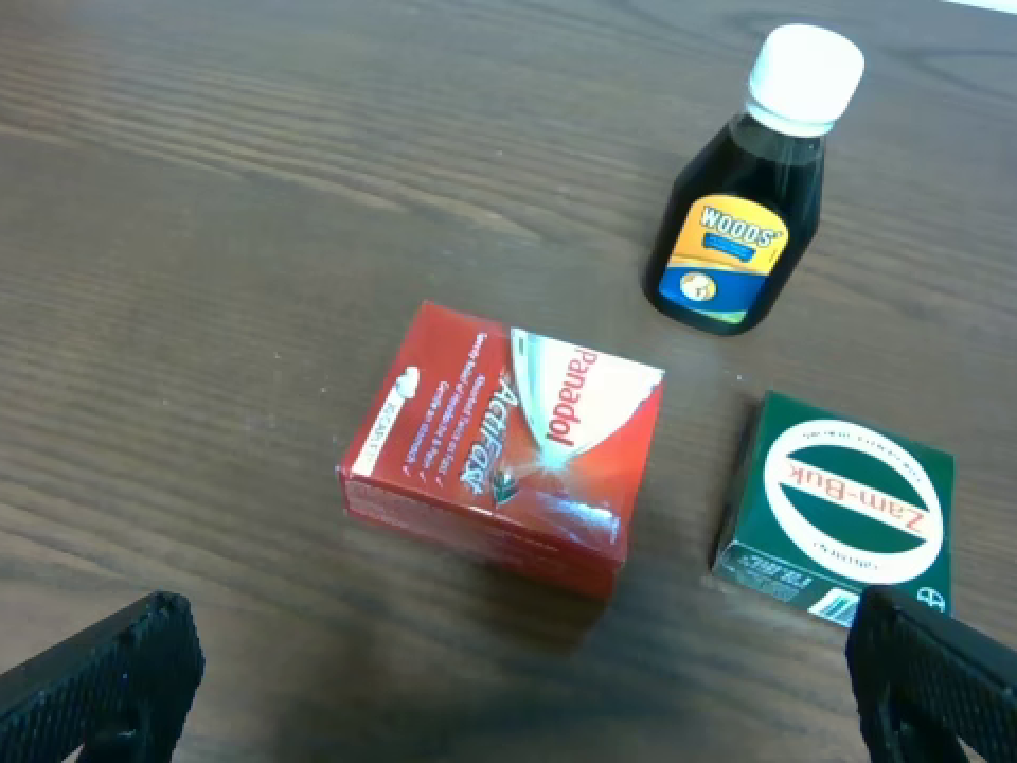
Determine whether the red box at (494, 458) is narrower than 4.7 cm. No.
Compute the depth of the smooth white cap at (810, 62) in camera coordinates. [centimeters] Maybe 20.3 cm.
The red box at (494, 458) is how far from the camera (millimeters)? It's about 204 mm away.
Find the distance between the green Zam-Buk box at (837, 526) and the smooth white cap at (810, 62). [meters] Around 0.139 m.
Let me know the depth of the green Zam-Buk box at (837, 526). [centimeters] It's roughly 20.7 cm from the lens.
